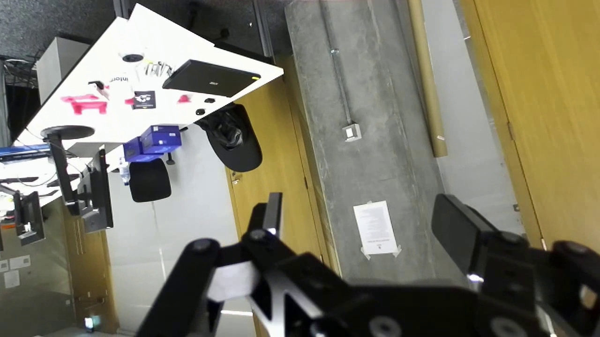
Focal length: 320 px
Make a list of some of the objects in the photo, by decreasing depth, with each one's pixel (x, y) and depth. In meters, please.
- white paper sheet: [23, 261], 5.822 m
- black office chair: [149, 181], 3.557 m
- wooden door: [267, 108], 2.959 m
- black monitor: [28, 217], 2.352 m
- black office chair: [231, 135], 2.241 m
- blue box: [132, 149], 2.069 m
- yellow pipe: [435, 125], 2.060 m
- blue box: [155, 142], 1.885 m
- white electrical switch box: [352, 132], 1.878 m
- white paper sheet: [373, 221], 1.877 m
- wooden door: [543, 56], 1.730 m
- black monitor: [93, 195], 1.550 m
- pink plastic part: [78, 107], 1.418 m
- black laptop: [194, 76], 1.338 m

